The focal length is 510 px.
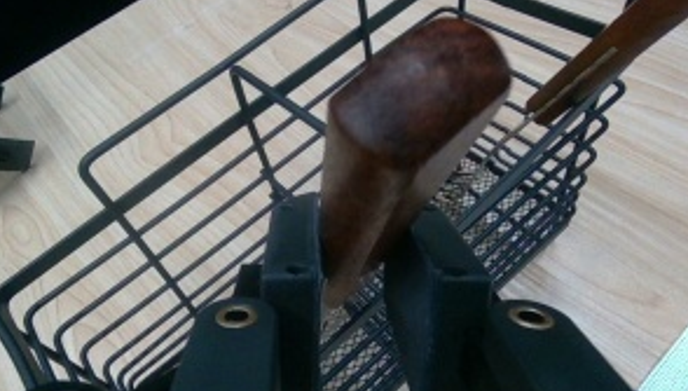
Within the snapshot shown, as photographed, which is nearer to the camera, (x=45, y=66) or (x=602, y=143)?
(x=602, y=143)

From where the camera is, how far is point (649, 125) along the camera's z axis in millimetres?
312

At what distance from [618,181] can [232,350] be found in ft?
0.925

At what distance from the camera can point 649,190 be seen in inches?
11.20

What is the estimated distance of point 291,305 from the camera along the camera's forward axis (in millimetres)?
75

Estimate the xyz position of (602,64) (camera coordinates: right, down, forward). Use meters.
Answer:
(0.066, -0.034, 0.138)

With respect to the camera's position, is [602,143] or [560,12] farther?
[602,143]

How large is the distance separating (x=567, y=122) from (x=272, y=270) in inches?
4.49

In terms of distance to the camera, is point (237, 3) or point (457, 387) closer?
point (457, 387)

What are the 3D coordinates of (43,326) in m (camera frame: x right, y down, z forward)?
(-0.176, 0.077, 0.280)

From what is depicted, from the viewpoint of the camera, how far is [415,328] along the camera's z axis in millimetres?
84

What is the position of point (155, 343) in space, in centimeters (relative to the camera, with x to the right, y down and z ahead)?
(-9.8, 7.7, 25.4)

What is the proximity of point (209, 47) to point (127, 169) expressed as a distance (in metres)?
0.134

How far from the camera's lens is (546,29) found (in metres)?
0.376

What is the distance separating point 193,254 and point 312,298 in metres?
0.240

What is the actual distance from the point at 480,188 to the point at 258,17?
25.7 centimetres

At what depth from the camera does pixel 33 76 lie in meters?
0.437

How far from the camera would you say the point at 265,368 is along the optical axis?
59 millimetres

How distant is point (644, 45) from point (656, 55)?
0.259 meters

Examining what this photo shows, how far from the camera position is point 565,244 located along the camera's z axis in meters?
0.272

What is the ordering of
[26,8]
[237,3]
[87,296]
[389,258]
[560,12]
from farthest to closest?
[26,8] > [237,3] > [87,296] > [560,12] > [389,258]

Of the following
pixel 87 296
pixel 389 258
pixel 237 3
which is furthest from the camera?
pixel 237 3

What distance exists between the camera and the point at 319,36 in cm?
40.9
